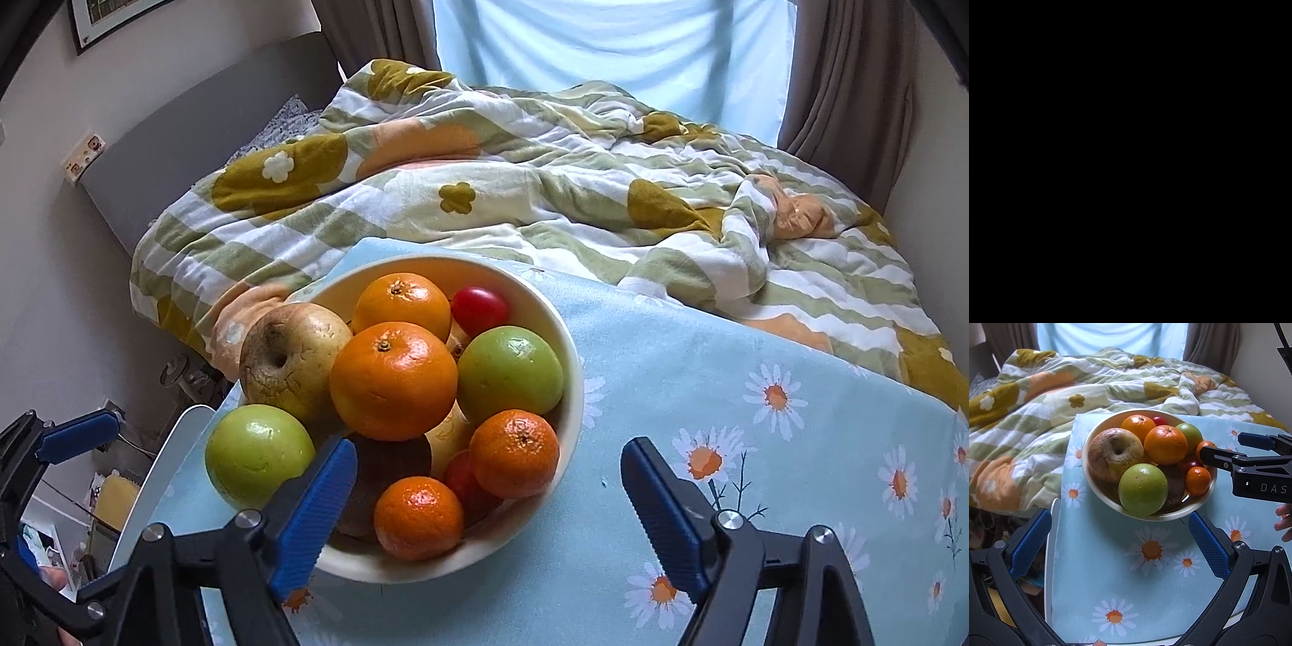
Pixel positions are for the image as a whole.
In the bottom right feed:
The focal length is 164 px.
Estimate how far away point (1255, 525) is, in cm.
18.8
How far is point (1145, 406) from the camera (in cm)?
65.8
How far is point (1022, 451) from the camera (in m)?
0.518
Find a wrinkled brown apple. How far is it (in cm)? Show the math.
Position in the image: (1113, 452)
Endpoints: (1091, 474), (1135, 435)
Span in the image = √((1135 − 1091)² + (474 − 435)²) = 59 px
Physical span ≈ 7.1 cm
Depth = focal length × physical span ÷ span in the image = 164 × 7.1 ÷ 59 = 19.7 cm
